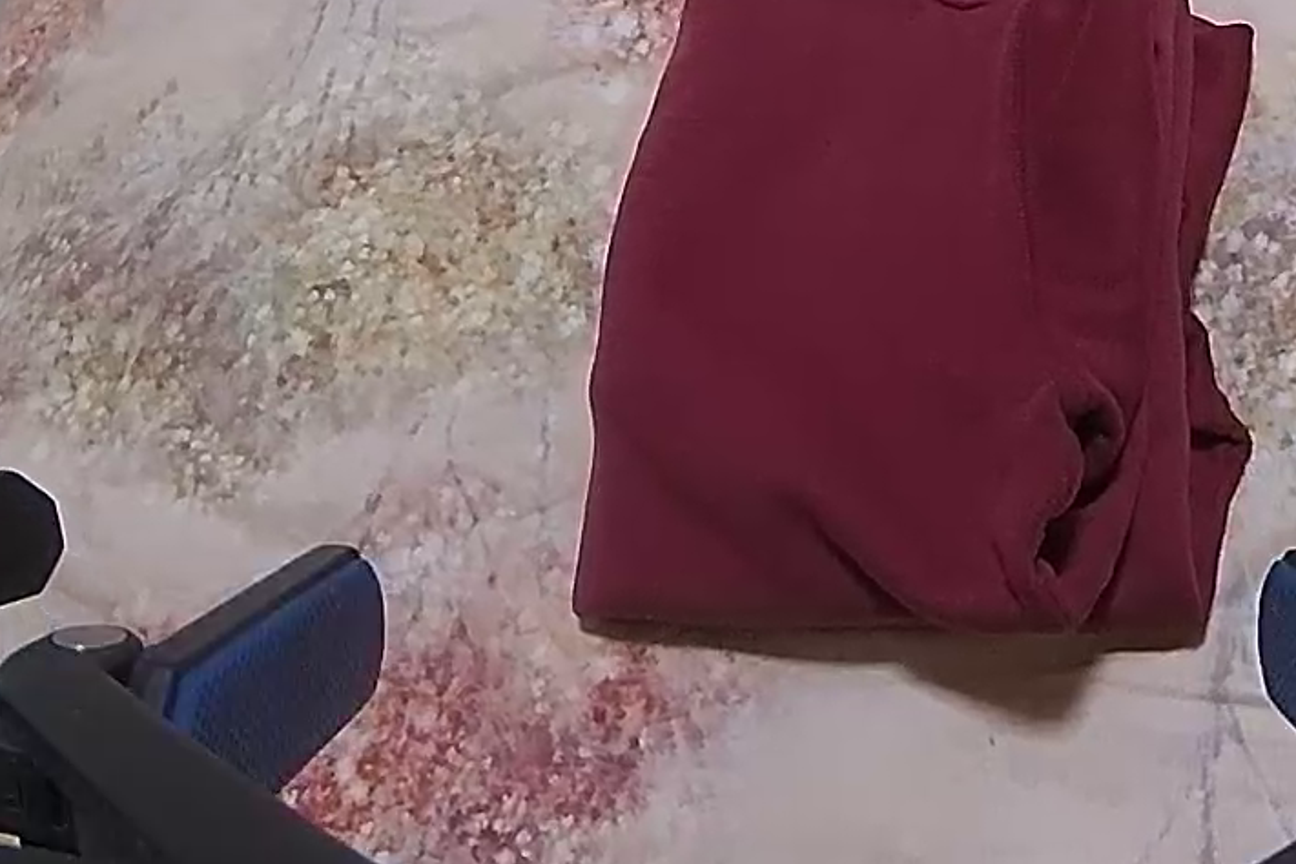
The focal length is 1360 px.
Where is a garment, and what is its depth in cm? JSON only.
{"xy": [899, 374], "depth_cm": 42.0}
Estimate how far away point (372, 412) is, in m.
0.511
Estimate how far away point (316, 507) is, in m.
0.496
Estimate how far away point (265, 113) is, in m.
0.598
